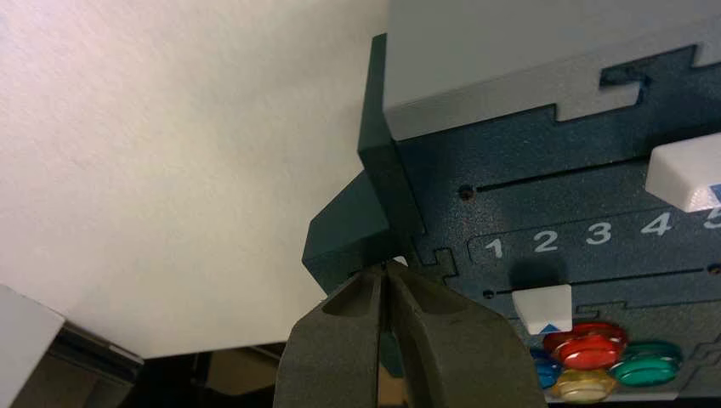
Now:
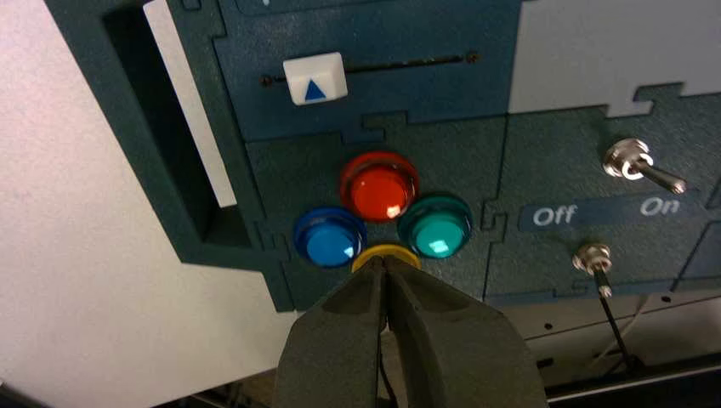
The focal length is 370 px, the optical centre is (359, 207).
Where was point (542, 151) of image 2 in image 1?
out of view
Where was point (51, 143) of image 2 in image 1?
[114, 120]
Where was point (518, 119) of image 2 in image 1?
out of view
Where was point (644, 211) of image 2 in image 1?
out of view
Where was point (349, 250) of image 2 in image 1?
hidden
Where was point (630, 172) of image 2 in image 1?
out of view
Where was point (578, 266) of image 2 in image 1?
out of view
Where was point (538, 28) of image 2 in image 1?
out of view
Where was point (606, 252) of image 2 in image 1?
out of view
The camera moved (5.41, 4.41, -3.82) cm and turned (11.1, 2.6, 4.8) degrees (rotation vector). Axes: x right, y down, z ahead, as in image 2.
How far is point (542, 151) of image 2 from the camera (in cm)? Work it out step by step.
In image 1: out of view, so can't triangulate
Estimated depth ≈ 14.5 cm
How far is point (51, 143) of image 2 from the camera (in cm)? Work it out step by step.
In image 1: (114, 120)
Lens distortion: small
Corrected for the turn = (114, 120) rotated by (-11.1, -2.6, -4.8) degrees = (91, 213)
Shift in y = 213 − 143 = 70 px
Pixels from centre = 213 − 207 = 6 px
Depth = (focal length × move down − pixels from centre × move ahead) ÷ shift = (370 × 4.41 − 6 × (-3.82)) ÷ 70 = (1631.7 − (-22.92)) ÷ 70 = 1654.62 ÷ 70 = 23.6 cm
